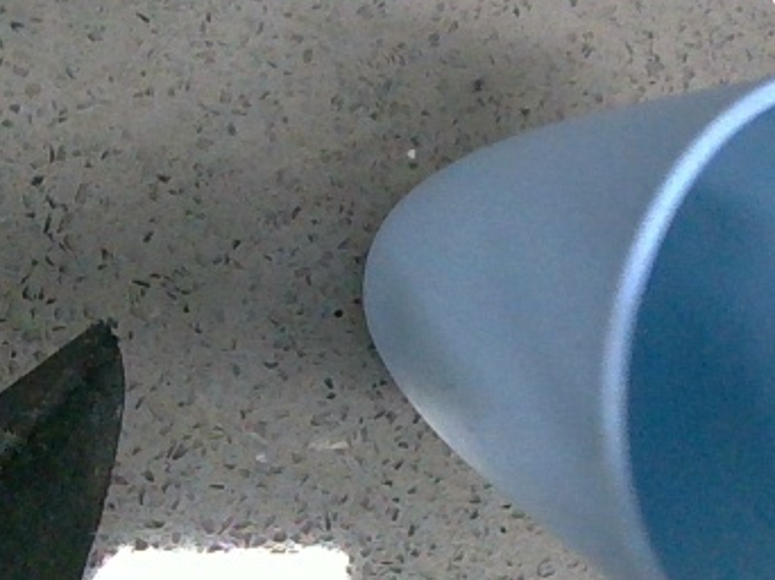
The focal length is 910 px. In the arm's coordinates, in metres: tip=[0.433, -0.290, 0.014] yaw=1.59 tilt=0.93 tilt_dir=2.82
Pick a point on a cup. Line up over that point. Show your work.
Cup: pixel (617, 354)
Spot straight below the gripper: (255, 425)
Gap right in the image ≈ 0.007 m
Gap up in the image ≈ 0.000 m
Image right, in the arm's axes = (cos(yaw), sin(yaw)) = (cos(1.59), sin(1.59)) = (-0.019, 1.000)
Image up, in the arm's axes = (-sin(yaw), cos(yaw)) = (-1.000, -0.019)
Move = gap right * image right + gap up * image up = 0.007 * (-0.019, 1.000) + 0.000 * (-1.000, -0.019) = (0.000, 0.007) m
New position = tip + move = (0.433, -0.290) + (0.000, 0.007) = (0.433, -0.283) m
Distance to move = sqrt(0.000^2 + 0.007^2) = 0.007 m
Already lined up (within 0.02 m)? 0.007 < 0.02, so yes
